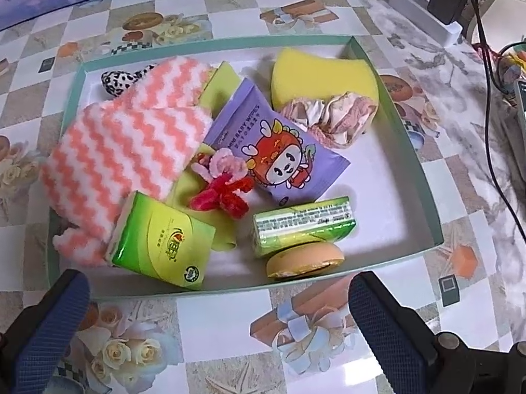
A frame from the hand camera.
**Question:** In the camera's view, should the gripper head left or right to get from the green packet at (x=157, y=241) to the purple wipes pack at (x=295, y=168)?
**Answer:** right

**Question:** If a tool sweeps the green packet at (x=157, y=241) rightward in the camera image, does the green packet at (x=157, y=241) get closer to the purple wipes pack at (x=295, y=168)?
**Answer:** yes

**Question:** The green-rimmed tray at (x=385, y=182) lands on which side, left or right, if the image is flipped top-to-bottom?
**Answer:** right

